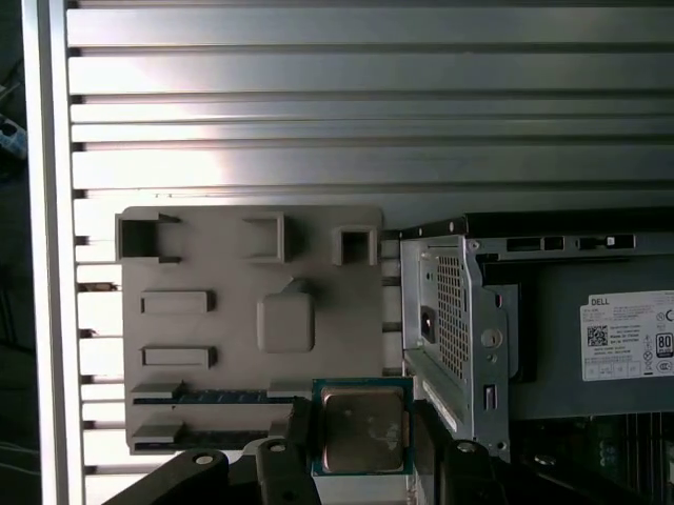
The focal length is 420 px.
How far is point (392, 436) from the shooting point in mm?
152

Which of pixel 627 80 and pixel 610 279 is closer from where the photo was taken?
pixel 610 279

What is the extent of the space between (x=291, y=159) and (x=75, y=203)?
0.615 ft

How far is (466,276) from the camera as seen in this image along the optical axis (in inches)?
7.51

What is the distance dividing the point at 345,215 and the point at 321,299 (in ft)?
0.242

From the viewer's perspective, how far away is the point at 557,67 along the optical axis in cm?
35.7

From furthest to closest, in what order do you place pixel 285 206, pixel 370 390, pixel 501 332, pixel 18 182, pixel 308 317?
pixel 18 182
pixel 285 206
pixel 308 317
pixel 501 332
pixel 370 390

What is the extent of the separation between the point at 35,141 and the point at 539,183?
1.419 feet

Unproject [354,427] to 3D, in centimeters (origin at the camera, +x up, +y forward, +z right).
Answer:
(-6.2, 15.2, 0.6)

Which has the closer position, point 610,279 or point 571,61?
point 610,279

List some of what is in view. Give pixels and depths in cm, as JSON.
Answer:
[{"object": "grey tray", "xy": [232, 284], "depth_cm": 34.9}, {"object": "slatted metal table", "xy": [368, 105], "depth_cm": 35.5}]

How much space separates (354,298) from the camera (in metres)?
0.354

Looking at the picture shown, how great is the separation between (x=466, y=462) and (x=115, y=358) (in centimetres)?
34.0

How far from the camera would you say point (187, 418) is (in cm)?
35.2

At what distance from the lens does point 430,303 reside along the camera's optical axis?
31.6 centimetres

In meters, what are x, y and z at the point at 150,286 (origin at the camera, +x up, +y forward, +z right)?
(-0.024, 0.347, -0.157)

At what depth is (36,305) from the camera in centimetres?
35.1

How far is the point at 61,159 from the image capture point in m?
0.349
